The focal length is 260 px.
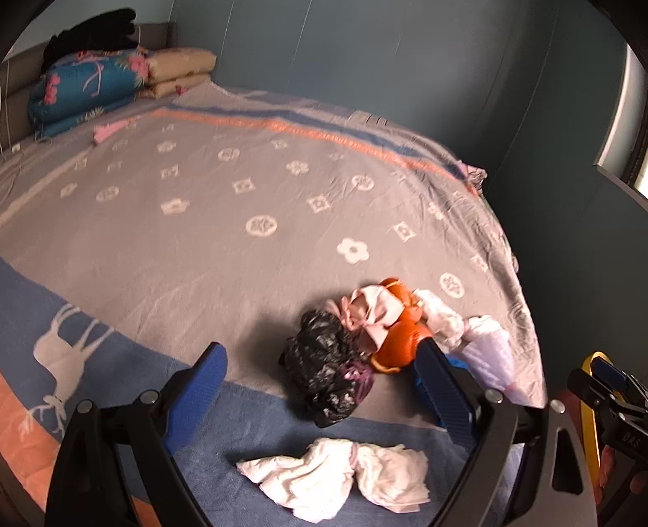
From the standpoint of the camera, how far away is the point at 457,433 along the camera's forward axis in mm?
67

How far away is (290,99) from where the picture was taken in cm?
125.5

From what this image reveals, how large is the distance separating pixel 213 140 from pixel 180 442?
23.96 inches

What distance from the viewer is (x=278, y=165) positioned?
0.477 metres

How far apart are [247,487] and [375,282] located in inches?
10.57

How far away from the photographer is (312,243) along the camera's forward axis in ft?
1.151

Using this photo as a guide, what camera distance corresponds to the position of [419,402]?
0.691 feet

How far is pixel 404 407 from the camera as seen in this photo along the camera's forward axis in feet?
0.670

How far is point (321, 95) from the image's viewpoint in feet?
4.568

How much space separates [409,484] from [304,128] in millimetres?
754

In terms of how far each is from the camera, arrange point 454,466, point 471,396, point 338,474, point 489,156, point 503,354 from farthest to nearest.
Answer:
point 489,156 → point 503,354 → point 454,466 → point 338,474 → point 471,396

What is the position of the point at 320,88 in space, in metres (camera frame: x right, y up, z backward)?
(-0.020, 1.116, -1.364)

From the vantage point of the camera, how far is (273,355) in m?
0.221

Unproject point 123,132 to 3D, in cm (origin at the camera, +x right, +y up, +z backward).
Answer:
(-54.9, 37.2, -47.7)

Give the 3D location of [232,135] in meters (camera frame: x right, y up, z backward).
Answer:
(-0.221, 0.313, -0.544)

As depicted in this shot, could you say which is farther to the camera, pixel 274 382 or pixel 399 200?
pixel 399 200

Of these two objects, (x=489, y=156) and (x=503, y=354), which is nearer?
(x=503, y=354)

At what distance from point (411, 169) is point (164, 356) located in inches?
25.80

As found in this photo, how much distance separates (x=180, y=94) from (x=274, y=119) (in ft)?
1.461

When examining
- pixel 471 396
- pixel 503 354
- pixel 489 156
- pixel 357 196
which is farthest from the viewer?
pixel 489 156

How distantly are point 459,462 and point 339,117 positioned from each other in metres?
0.890

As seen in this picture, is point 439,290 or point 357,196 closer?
point 439,290

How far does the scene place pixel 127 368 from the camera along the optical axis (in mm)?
162
